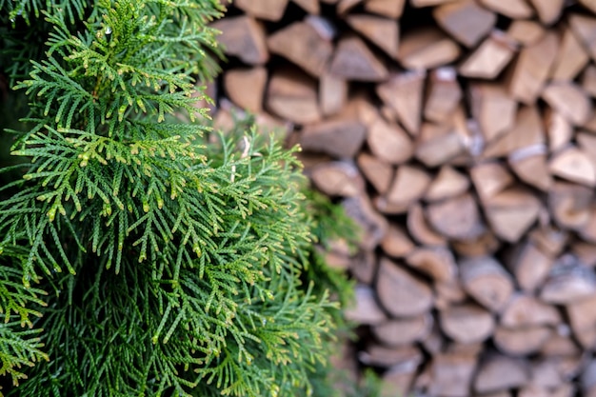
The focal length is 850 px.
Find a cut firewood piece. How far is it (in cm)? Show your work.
Location: (532, 69)
Endpoints: (516, 99), (552, 31)
Apparent span = √((552 − 516)² + (99 − 31)²) = 77 px
Physical span ≈ 15.0 cm
Distance = focal length × physical span / apparent span = 850 × 15.0 / 77 = 165.6 cm
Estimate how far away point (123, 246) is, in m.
1.136
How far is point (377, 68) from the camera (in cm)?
163.5
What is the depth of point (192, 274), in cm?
110.7
